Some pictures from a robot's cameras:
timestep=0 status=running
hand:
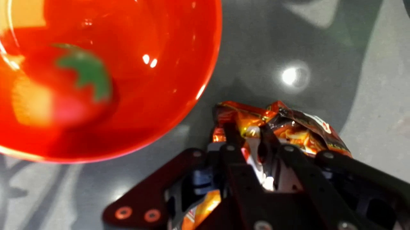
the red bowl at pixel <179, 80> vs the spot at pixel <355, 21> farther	the spot at pixel <355, 21>
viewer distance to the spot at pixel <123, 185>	0.18 metres
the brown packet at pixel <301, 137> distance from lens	0.17 metres
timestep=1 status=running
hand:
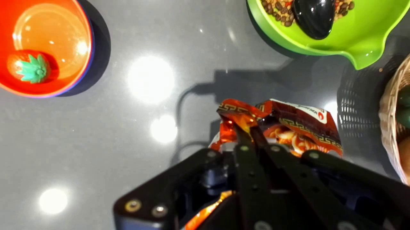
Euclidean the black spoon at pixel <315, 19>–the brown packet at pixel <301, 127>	0.22 metres
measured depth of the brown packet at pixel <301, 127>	0.16 metres
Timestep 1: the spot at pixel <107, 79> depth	0.34 metres
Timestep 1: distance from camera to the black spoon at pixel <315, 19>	0.31 metres
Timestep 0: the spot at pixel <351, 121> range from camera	0.25 metres
